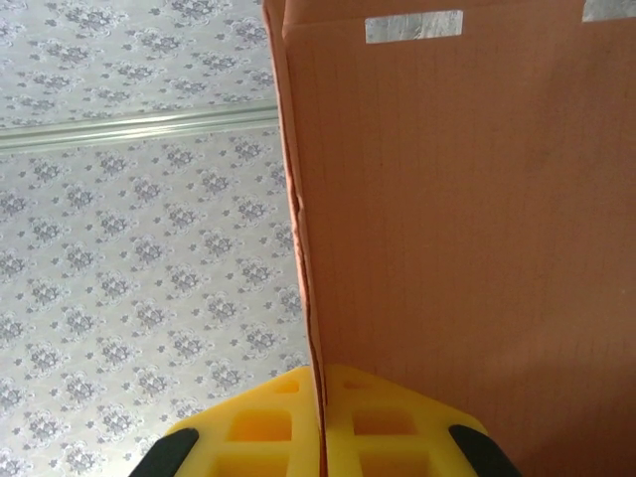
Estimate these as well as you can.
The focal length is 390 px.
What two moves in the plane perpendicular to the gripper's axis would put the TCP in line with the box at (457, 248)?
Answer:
31 millimeters to the right, then 32 millimeters up
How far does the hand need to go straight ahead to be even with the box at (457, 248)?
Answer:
10 millimeters
